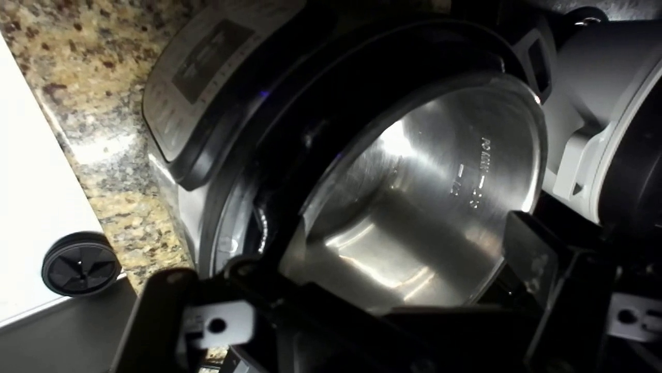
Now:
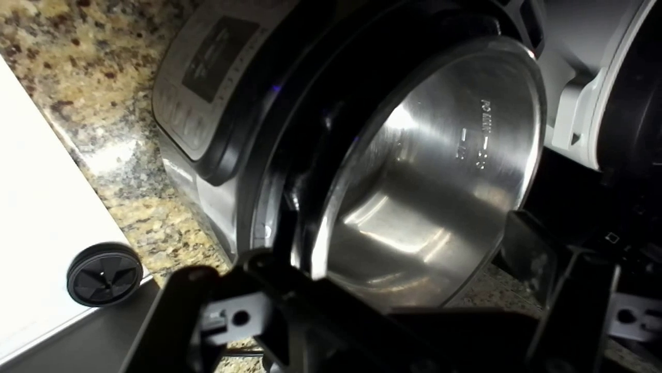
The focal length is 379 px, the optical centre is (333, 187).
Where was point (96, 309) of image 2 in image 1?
[68, 298]
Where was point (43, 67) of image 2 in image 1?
[41, 47]
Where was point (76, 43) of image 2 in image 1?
[78, 28]
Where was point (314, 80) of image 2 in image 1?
[300, 94]
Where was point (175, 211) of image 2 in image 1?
[158, 210]
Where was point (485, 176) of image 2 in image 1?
[477, 216]
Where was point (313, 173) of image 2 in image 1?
[282, 190]
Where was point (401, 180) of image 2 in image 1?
[392, 208]
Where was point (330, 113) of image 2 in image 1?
[311, 131]
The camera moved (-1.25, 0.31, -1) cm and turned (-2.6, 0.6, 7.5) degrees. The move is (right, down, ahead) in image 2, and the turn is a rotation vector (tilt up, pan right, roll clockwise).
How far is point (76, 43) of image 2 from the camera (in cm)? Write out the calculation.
Match in image 1: (78, 28)
Lens distortion: small
Corrected for the turn = (78, 28) rotated by (2.6, -0.6, -7.5) degrees = (47, 42)
Shift in x = 47 - 76 = -29 px
Pixels from centre = 47 - 333 = -286 px
Depth = (focal length * move right - pixels from centre * move ahead) / shift = (379 * (-1.25) - (-286) * (-1)) / (-29) = (-473.75 - 286) / (-29) = -759.75 / (-29) = 26.2 cm
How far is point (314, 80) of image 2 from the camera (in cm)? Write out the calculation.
Match in image 1: (300, 94)
Lens distortion: small
Corrected for the turn = (300, 94) rotated by (2.6, -0.6, -7.5) degrees = (282, 81)
Shift in x = 282 - 314 = -32 px
Pixels from centre = 282 - 333 = -51 px
Depth = (focal length * move right - pixels from centre * move ahead) / shift = (379 * (-1.25) - (-51) * (-1)) / (-32) = (-473.75 - 51) / (-32) = -524.75 / (-32) = 16.4 cm
